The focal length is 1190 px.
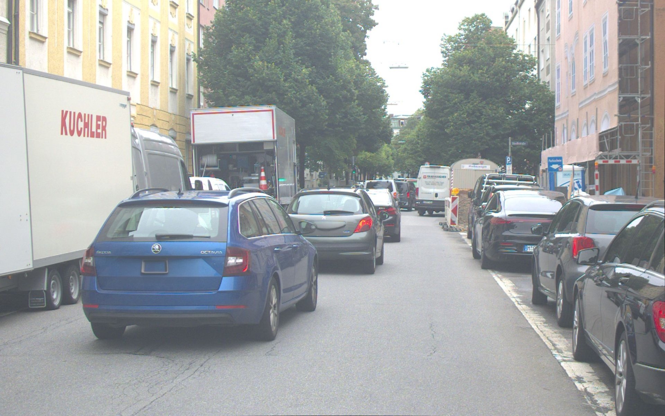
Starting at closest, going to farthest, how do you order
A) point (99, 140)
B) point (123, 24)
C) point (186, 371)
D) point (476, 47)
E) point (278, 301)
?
point (186, 371), point (278, 301), point (99, 140), point (123, 24), point (476, 47)

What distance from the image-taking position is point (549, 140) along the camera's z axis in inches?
2663

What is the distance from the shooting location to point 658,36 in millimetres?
41056

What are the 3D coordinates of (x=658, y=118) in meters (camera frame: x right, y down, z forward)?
(11.88, -3.06, 42.91)

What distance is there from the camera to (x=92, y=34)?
39195mm

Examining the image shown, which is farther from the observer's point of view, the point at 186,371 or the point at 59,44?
the point at 59,44

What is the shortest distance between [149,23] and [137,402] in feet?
131

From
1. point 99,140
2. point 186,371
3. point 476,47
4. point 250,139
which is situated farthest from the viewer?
point 476,47

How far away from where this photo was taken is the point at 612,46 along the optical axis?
148 ft

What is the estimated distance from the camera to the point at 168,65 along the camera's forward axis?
50.3m

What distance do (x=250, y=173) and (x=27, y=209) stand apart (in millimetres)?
24474

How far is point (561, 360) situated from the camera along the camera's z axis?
1053 centimetres

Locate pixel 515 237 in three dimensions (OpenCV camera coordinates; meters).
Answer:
(3.34, 0.60, 21.42)

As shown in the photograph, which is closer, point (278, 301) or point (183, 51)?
point (278, 301)

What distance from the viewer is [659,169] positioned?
42.9 m

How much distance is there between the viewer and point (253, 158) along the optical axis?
37.1m

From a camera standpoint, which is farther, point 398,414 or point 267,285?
point 267,285

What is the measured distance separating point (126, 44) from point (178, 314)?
3425cm

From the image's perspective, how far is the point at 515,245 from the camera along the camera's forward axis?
2132 cm

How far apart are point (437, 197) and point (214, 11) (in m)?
15.0

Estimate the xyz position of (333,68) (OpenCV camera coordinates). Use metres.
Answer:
(0.13, -6.12, 53.96)

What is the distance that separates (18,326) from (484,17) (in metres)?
60.2

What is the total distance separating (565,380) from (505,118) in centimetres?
5774
